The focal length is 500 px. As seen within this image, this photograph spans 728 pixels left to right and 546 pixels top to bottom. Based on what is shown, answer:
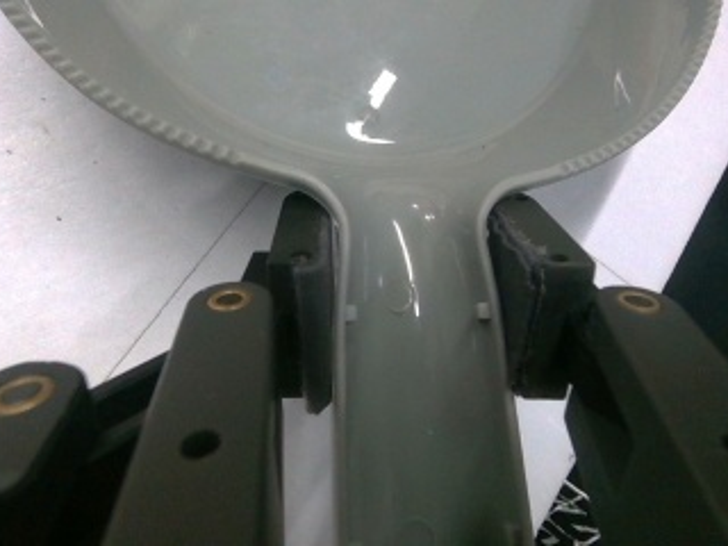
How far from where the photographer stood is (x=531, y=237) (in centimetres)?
8.7

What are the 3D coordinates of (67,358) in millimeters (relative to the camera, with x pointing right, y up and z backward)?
(-67, -19, -111)

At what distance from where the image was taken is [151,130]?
9.1 centimetres

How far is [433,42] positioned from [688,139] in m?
0.086

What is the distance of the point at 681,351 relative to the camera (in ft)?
0.217

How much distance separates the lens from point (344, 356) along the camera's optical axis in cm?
8.9

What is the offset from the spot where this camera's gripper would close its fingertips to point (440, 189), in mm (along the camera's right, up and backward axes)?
(10, 14, -1)

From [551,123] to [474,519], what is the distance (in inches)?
3.71

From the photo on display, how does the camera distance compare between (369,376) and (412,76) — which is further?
(412,76)

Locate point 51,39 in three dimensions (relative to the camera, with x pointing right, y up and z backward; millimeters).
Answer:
(-58, 44, -93)

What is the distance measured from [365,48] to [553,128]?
0.052 metres

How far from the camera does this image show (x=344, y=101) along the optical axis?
0.407 ft

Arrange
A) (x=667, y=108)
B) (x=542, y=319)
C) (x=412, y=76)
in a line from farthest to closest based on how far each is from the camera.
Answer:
(x=412, y=76)
(x=667, y=108)
(x=542, y=319)

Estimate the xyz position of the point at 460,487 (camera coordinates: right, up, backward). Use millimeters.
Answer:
(16, -36, -81)

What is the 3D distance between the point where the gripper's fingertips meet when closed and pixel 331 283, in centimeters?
2.5

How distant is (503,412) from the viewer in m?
0.085

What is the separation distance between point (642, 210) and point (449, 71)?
70mm

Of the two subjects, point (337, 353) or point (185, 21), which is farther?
point (185, 21)

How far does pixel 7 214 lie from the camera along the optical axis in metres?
0.115

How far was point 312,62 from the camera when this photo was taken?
124 millimetres

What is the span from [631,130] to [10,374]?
0.394ft

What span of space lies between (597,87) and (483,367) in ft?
0.280

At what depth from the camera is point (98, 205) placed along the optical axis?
0.118 m

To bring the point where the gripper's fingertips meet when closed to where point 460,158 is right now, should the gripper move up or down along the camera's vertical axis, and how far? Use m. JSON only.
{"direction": "up", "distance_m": 0.024}

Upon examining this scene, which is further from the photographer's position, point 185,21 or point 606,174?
point 606,174

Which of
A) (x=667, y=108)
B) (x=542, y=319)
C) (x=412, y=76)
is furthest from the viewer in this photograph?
(x=412, y=76)

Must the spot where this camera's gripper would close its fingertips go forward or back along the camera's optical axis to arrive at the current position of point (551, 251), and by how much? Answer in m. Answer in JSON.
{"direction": "back", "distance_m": 0.025}
